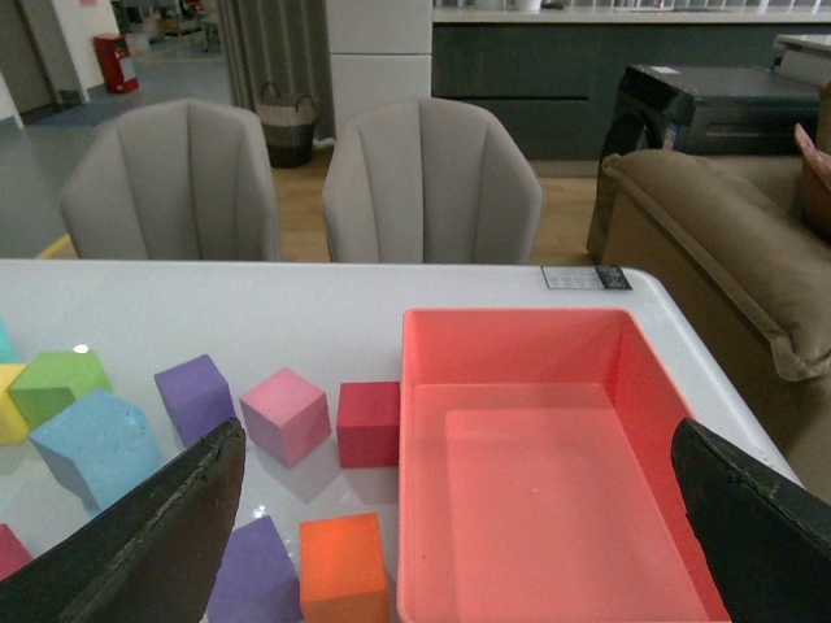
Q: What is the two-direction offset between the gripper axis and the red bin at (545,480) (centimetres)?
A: 12.0 cm to the right, 32.6 cm down
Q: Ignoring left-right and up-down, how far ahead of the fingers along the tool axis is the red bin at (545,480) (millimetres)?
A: 286 mm
